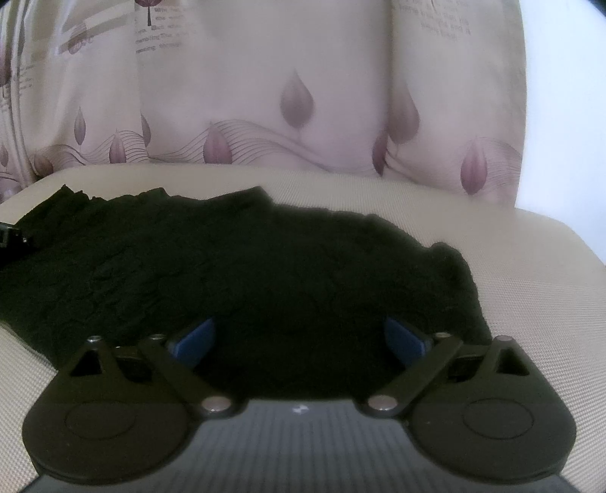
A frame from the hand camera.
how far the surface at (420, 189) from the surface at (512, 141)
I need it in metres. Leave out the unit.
0.194
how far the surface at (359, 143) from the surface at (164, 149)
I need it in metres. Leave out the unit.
0.358
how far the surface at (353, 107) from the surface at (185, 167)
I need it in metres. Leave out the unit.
0.301
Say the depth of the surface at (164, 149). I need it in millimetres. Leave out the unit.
474
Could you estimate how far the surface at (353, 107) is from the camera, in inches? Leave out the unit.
15.4
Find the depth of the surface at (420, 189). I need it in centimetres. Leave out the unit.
40.3
